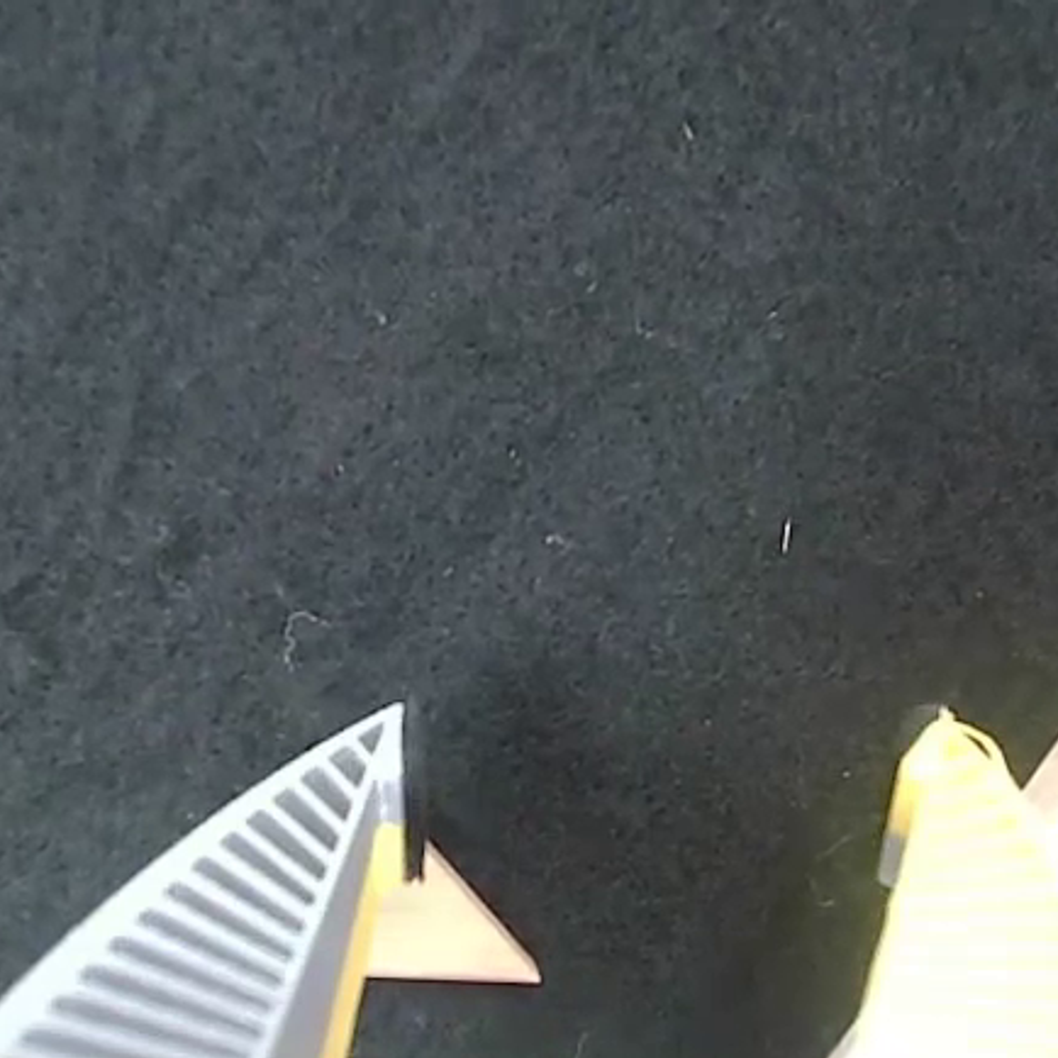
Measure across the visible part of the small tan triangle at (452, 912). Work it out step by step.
True span ≈ 1.5 cm
Edges: (450, 980), (454, 868)
Span in pixels = √((454 − 450)² + (980 − 868)²) = 112 px
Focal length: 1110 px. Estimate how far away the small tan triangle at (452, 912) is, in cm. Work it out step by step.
Distance from the camera = focal length × true span / span in pixels = 1110 × 1.5 / 112 = 14.9 cm
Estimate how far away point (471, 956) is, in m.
0.146
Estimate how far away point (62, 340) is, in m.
0.140
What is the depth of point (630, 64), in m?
0.146
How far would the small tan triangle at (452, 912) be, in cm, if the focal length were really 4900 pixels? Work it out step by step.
Distance from the camera = focal length × true span / span in pixels = 4900 × 1.5 / 112 = 65.6 cm
